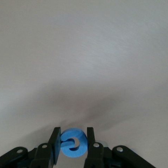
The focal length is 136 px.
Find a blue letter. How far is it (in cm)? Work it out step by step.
Pixel: (73, 142)
Endpoints: (74, 127), (74, 157)
Size in pixels = 157 - 127 = 30 px
Physical size ~ 3.3 cm
Depth = focal length * physical size / size in pixels = 136 * 3.3 / 30 = 15.0 cm
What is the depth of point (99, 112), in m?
0.19
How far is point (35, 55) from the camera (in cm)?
18.5
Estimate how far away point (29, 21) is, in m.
0.18
